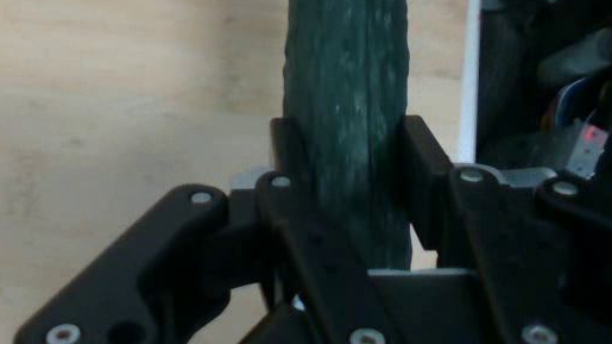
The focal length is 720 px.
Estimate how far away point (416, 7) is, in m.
0.292
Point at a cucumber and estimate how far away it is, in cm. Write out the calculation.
Position in the image: (349, 5)
Edge pixels: (288, 29), (407, 30)
Apparent span = √((407 − 288)² + (30 − 29)²) = 119 px
True span ≈ 3.2 cm
Distance = focal length × true span / apparent span = 720 × 3.2 / 119 = 19.4 cm
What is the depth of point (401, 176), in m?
0.188
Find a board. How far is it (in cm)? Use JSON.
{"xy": [64, 29], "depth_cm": 28.5}
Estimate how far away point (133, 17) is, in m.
0.287
